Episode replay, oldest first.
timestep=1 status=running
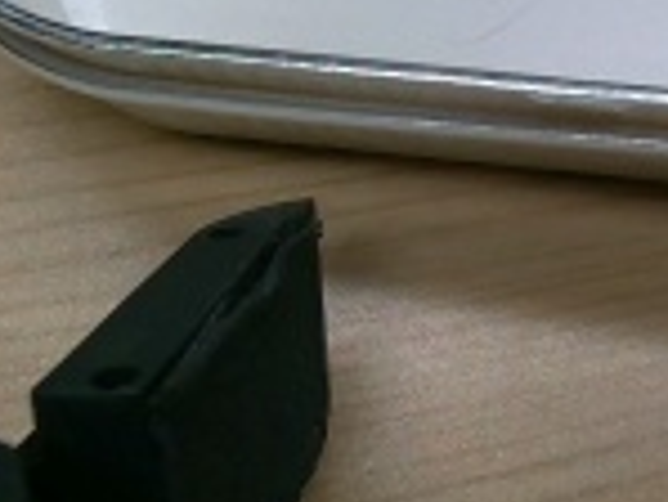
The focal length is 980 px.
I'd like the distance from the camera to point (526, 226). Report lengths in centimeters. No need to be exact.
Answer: 11
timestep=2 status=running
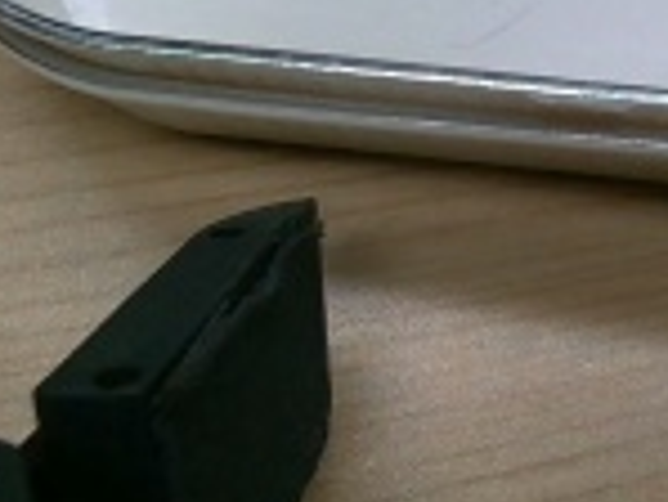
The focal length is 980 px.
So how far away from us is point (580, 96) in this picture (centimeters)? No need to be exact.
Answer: 9
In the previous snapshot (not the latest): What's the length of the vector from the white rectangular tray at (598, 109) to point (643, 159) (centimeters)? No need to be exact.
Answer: 1
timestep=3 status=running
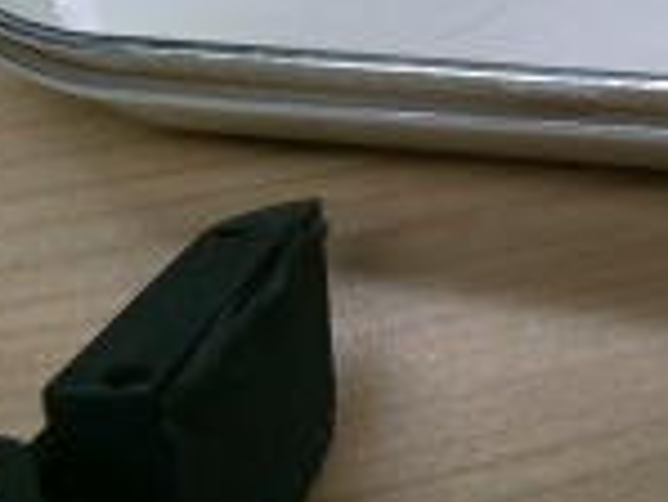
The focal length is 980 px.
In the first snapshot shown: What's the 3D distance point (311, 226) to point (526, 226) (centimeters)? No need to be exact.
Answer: 3
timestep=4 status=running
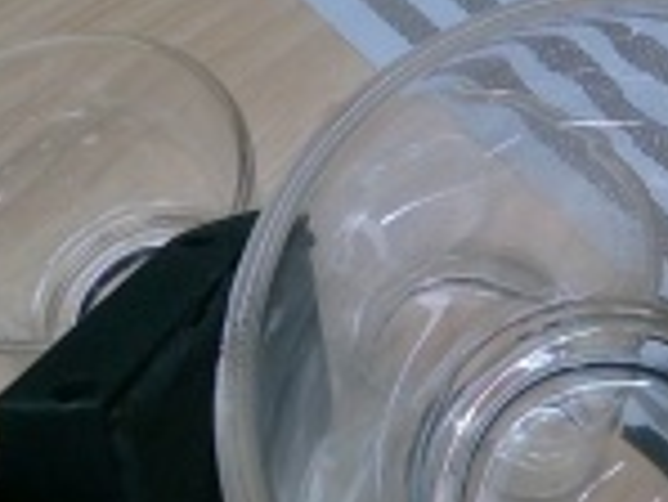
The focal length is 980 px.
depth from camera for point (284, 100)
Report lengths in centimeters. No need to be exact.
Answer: 31
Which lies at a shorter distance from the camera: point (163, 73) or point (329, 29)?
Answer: point (163, 73)
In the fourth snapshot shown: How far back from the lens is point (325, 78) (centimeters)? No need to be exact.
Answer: 32
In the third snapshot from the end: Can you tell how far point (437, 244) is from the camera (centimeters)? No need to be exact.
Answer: 12
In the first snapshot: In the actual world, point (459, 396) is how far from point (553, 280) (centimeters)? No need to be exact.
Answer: 2
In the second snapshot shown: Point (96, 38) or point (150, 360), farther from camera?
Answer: point (96, 38)
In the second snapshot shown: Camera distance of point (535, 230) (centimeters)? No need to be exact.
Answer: 11
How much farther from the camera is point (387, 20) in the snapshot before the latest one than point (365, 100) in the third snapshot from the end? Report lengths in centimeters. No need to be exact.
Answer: 3
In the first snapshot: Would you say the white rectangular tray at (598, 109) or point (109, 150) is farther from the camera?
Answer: point (109, 150)
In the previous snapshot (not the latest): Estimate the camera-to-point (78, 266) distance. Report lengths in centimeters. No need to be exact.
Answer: 12
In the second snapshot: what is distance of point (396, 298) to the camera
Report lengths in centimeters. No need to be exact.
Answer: 11
